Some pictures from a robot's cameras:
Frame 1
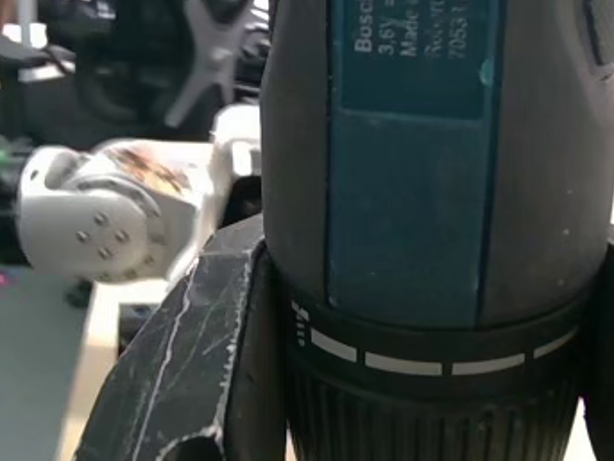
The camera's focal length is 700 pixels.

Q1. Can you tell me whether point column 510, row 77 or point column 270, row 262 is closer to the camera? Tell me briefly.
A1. It's point column 510, row 77.

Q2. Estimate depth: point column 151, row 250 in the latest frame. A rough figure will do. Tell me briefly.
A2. Looks like 13 inches.

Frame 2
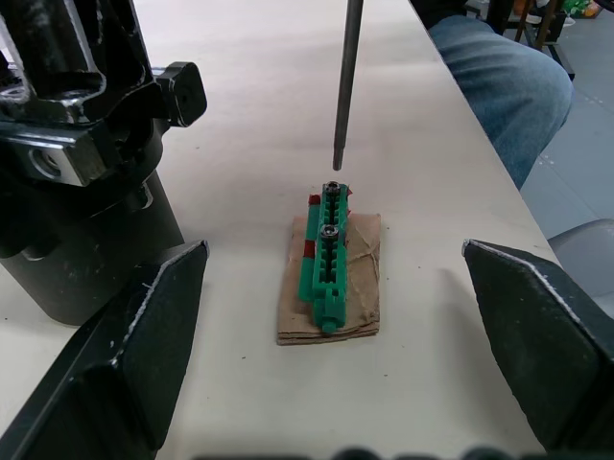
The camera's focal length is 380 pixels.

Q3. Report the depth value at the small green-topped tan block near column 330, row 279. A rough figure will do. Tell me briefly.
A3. 4 inches.

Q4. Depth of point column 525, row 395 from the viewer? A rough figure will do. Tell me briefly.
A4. 3 inches.

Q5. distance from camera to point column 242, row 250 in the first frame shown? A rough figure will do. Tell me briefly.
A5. 3 inches, roughly.

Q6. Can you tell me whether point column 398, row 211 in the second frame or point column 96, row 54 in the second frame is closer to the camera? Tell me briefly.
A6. point column 96, row 54 in the second frame

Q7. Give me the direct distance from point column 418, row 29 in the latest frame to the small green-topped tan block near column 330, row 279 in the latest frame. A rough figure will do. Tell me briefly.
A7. Somewhere around 10 inches.

